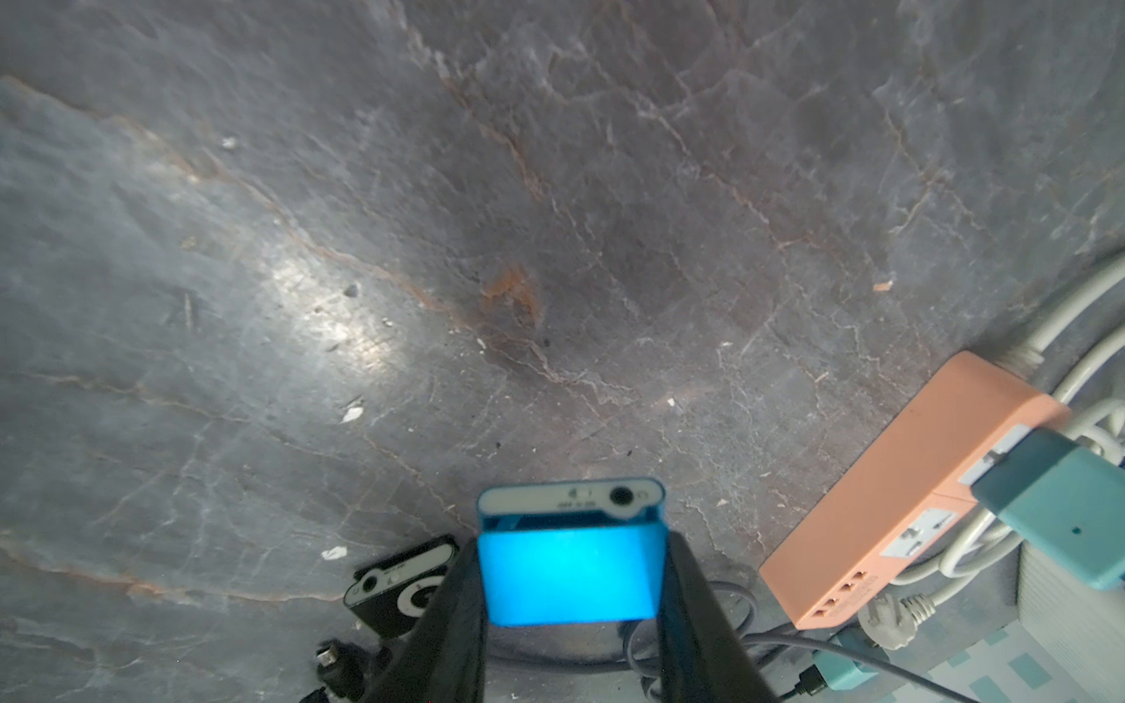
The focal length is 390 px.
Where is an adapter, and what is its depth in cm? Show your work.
Position in the image: (900, 496)
Edge pixels: (779, 603), (1019, 378)
Apparent size = √((1019 − 779)² + (603 − 378)²) = 329 px
True size ≈ 15.2 cm
Depth = focal length × true size ÷ apparent size = 390 × 15.2 ÷ 329 = 18.0 cm
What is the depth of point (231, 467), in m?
0.109
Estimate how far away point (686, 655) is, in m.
0.065
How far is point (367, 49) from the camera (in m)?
0.075
